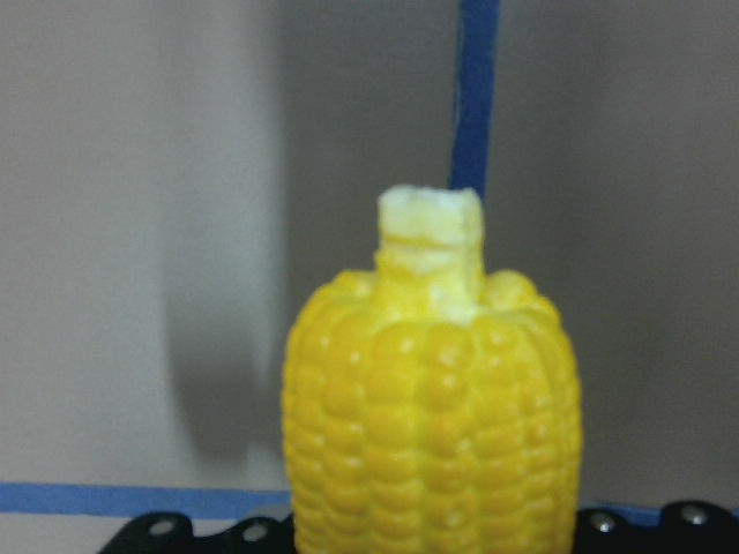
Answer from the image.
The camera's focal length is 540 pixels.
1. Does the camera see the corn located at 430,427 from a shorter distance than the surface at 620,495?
yep
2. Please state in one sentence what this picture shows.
The picture shows a yellow corn cob, apparently a toy, in front of a pale grey surface marked with blue tape.
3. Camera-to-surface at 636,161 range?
14.3 centimeters
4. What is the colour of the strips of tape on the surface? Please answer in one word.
Blue
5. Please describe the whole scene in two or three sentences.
A yellow corn cob with a pale, stubby end is positioned at the bottom of the view, with black gripper parts visible on either side of it. Behind it is a plain greyish surface with soft shadows, crossed by strips of blue tape. The image is slightly blurry.
